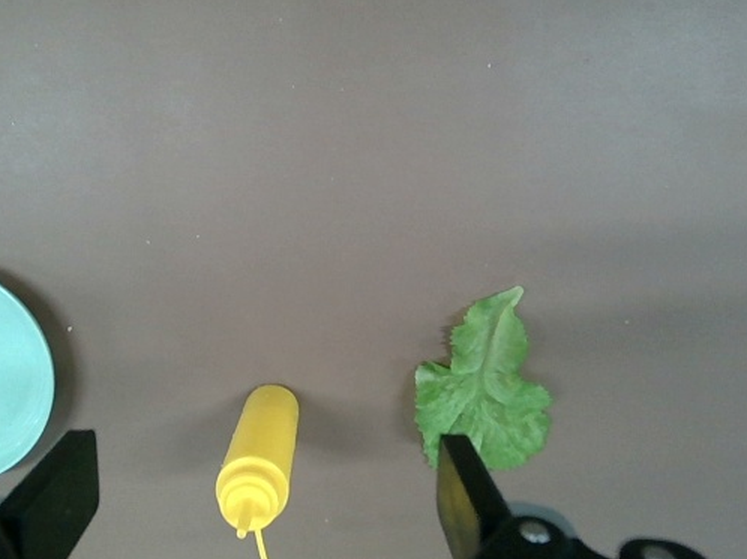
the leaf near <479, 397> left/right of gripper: right
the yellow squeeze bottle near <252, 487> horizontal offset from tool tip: left 2.4 centimeters
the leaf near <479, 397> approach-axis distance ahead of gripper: 31.1 centimeters
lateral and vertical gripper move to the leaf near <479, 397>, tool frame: right 15.5 centimeters, down 11.3 centimeters
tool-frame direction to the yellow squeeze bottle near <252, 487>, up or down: down
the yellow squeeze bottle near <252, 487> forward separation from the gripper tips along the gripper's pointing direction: 18.5 centimeters
